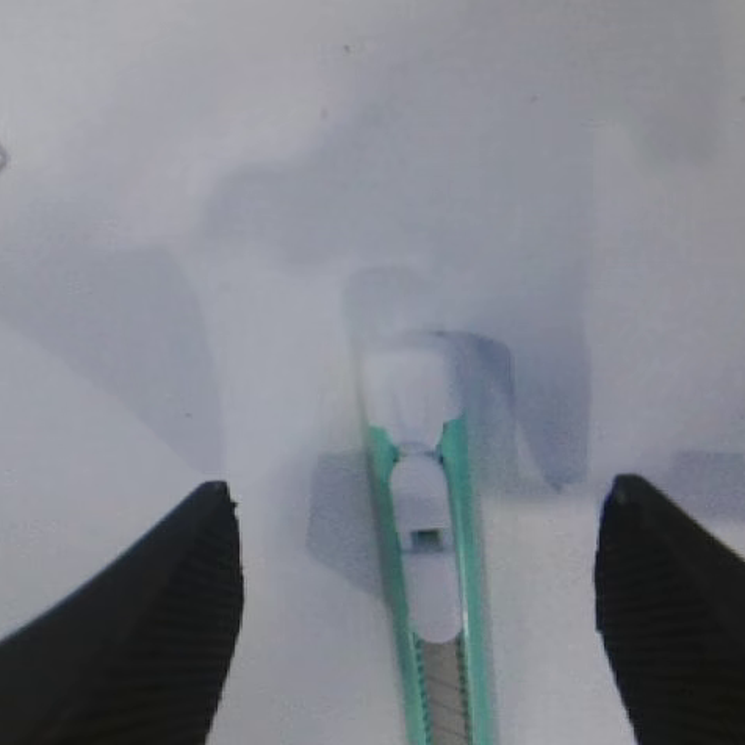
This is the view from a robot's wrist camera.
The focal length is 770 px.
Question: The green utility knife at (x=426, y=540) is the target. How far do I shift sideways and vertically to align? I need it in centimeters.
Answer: right 0.2 centimetres; down 0.8 centimetres

